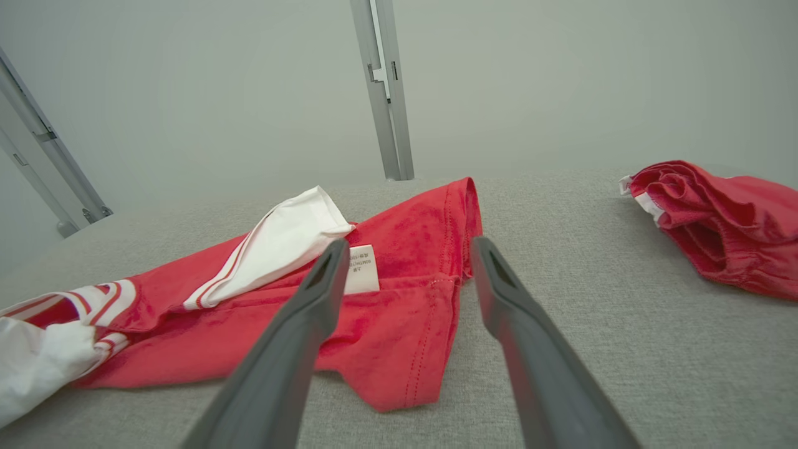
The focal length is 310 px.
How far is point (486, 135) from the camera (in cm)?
68.4
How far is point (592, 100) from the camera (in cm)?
61.3
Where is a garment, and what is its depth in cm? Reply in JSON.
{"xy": [727, 217], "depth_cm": 19.1}
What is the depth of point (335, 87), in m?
0.687
